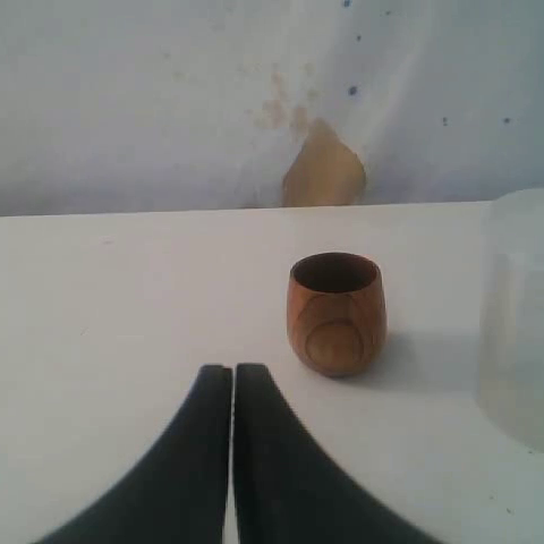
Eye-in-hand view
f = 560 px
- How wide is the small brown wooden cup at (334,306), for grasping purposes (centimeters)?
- 7.1 cm
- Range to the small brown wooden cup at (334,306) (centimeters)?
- 38.8 cm
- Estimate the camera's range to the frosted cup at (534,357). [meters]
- 0.418 m
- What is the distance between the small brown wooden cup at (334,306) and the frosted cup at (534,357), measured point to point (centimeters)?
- 16.1 cm
